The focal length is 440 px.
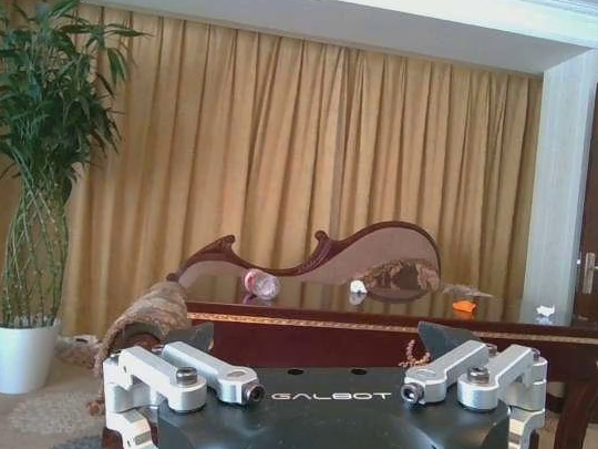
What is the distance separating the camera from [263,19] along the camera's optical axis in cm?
284.5

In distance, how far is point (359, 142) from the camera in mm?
3323

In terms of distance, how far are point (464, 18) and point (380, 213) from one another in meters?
1.430

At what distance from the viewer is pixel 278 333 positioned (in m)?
1.054

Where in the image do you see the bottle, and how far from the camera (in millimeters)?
(261, 283), 1115 millimeters

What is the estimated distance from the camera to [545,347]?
1.165 meters

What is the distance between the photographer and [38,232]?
2.316m

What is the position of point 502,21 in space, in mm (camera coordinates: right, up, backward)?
(1205, 1203, -2597)

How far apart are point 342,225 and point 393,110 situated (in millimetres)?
975

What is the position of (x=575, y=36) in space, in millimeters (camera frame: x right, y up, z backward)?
(1691, 1153, -2681)

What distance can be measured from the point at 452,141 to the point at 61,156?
274.9 centimetres

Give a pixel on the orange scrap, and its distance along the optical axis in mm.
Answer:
(464,306), 1245 mm

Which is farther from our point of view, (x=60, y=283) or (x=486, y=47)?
(x=486, y=47)

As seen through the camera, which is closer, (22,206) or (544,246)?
(22,206)

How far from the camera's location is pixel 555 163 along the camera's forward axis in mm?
2927

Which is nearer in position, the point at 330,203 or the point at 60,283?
the point at 60,283

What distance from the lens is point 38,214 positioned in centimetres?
225.8

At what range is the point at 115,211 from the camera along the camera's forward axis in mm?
2999

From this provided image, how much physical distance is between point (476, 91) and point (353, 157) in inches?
45.74
